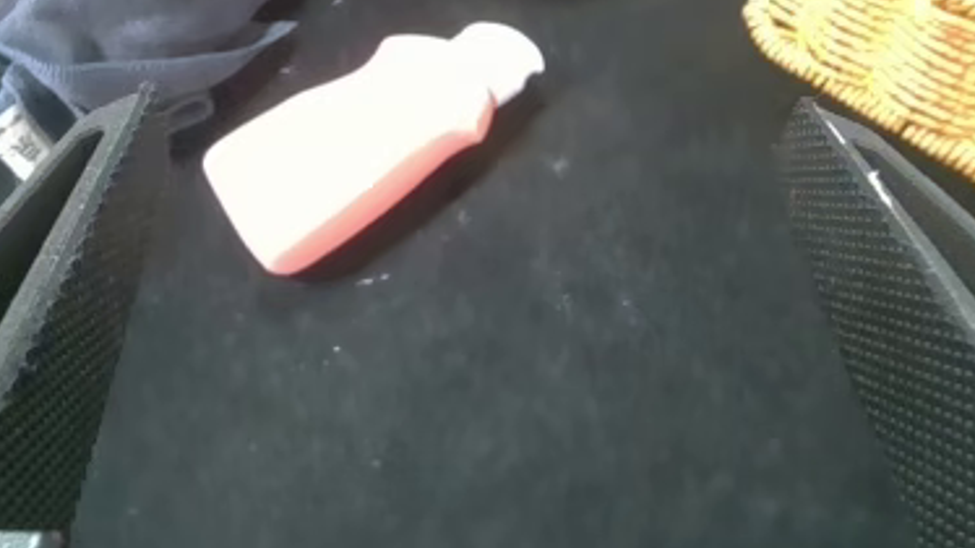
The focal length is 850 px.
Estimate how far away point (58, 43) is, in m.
0.298
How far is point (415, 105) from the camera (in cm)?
28.1
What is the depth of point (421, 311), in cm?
26.8
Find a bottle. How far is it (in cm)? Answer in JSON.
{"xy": [342, 147], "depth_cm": 27.5}
